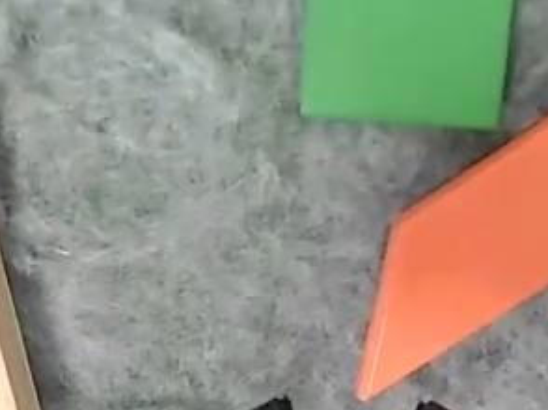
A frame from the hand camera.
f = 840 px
What depth does the camera see the spot at pixel x=289, y=364 at?
a) 29.6 cm
b) 16.5 cm
c) 9.2 cm
d) 53.0 cm
Answer: b)
Give me the direct distance from the green square @ x=411, y=12 to the spot at pixel x=289, y=364.
a) 7.0 cm
b) 3.8 cm
Answer: a)
Quick check: how far is the spot at pixel x=82, y=243 from the spot at pixel x=289, y=138?
a) 4.5 cm
b) 7.6 cm
Answer: a)
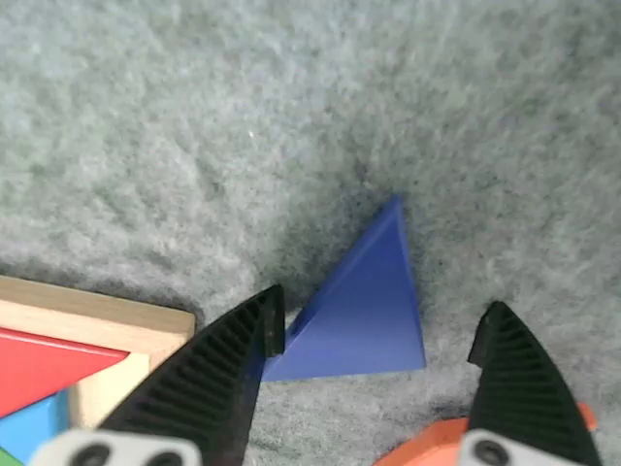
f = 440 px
What depth does the camera see the spot at pixel x=587, y=137 at?
a) 6.2 cm
b) 9.4 cm
Answer: b)
Give me the direct distance from the spot at pixel x=587, y=137 to the dark blue triangle @ x=368, y=309.
a) 1.3 cm
b) 13.6 cm
c) 2.8 cm
d) 6.2 cm
Answer: d)
Quick check: how far is the spot at pixel x=368, y=220 from the spot at pixel x=506, y=200?
a) 3.2 cm
b) 2.1 cm
Answer: a)
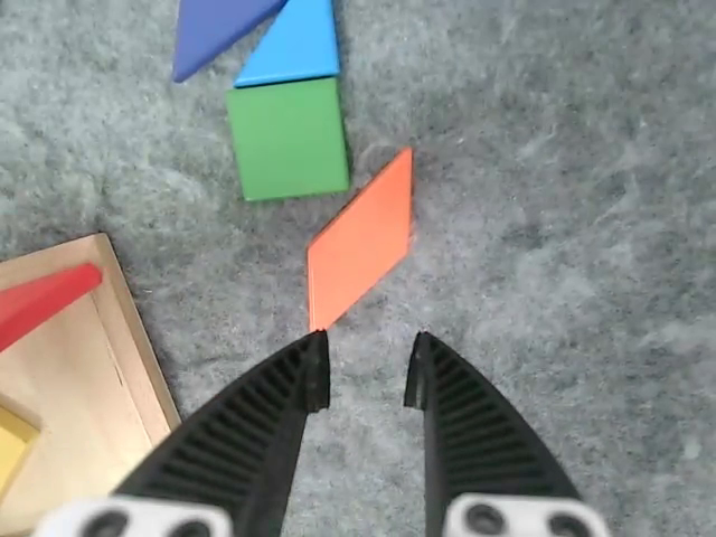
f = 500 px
What depth does the camera see the green square @ x=289, y=139 at?
a) 16.5 cm
b) 34.1 cm
Answer: a)
Give me the direct distance from the orange parallelogram @ x=361, y=238 to the spot at pixel x=166, y=302.
a) 4.2 cm
b) 7.9 cm
Answer: b)
Quick check: how far is the light blue triangle @ x=295, y=46 from the dark blue triangle @ x=214, y=28?
a) 2.6 cm
b) 4.9 cm
Answer: a)
